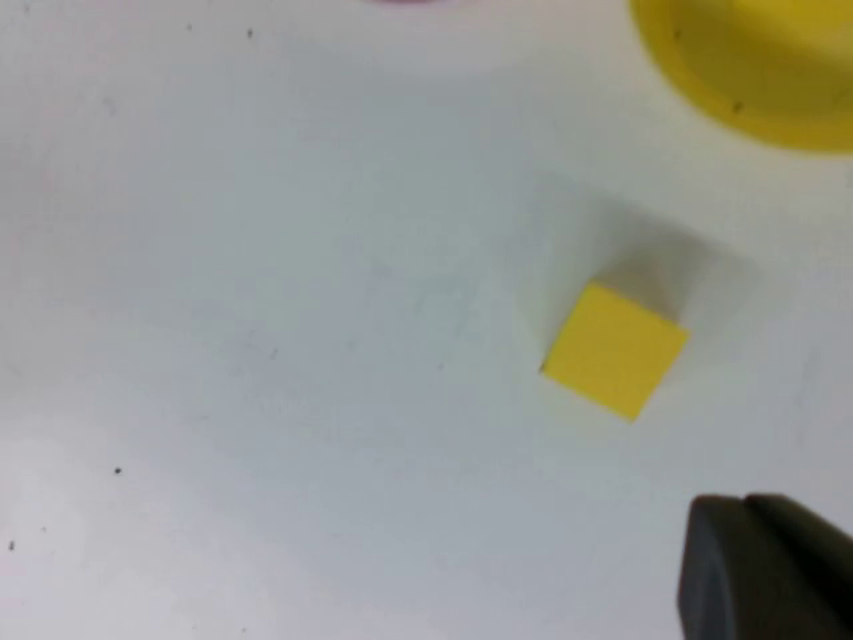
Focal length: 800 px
Quick check: width of the outer yellow cube? 1.3 in
What's the depth of the yellow bowl in this frame? 10.5 in
Judging from the image, how far is the yellow bowl at x=765, y=66 from the outer yellow cube at x=615, y=350? 4.2 in
